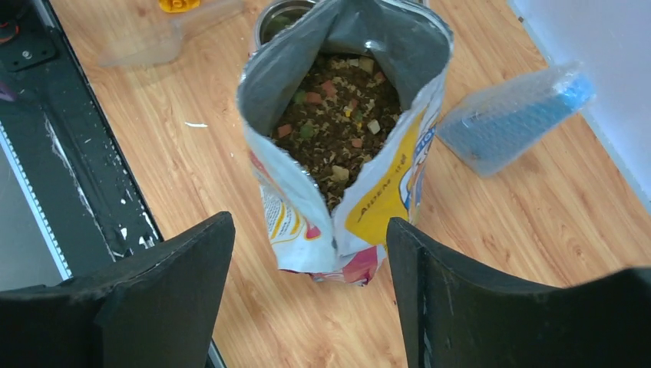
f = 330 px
1. I'm checking: the spot at 140,349 further than 3 cm from the camera?
A: No
B: Yes
B
2. how far away is the spot at 426,247 from the spot at 489,185
A: 122.4 cm
B: 49.6 cm
C: 77.9 cm
B
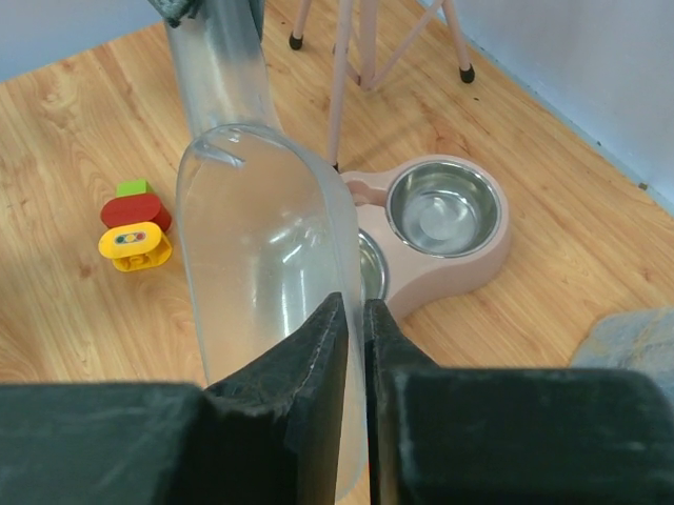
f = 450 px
3. I'm checking: the spot at 179,275 further than 100 cm from the camera?
A: No
B: Yes
A
4. how far away is the spot at 5,133 from the spot at 179,275
A: 32.6 cm
B: 7.9 cm
C: 12.7 cm
D: 20.3 cm
A
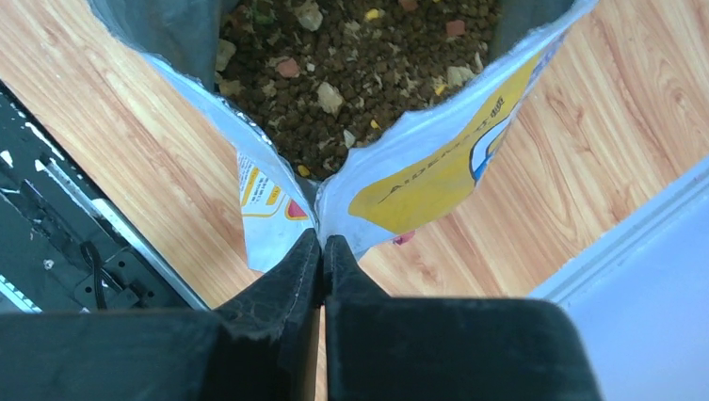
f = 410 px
5. I'm checking: the spot at 257,83 further than 20 cm from the camera?
A: Yes
B: No
A
6. how far away is the spot at 621,283 from the spot at 249,377
A: 61.0 cm
B: 229.3 cm
C: 94.8 cm
D: 147.5 cm
A
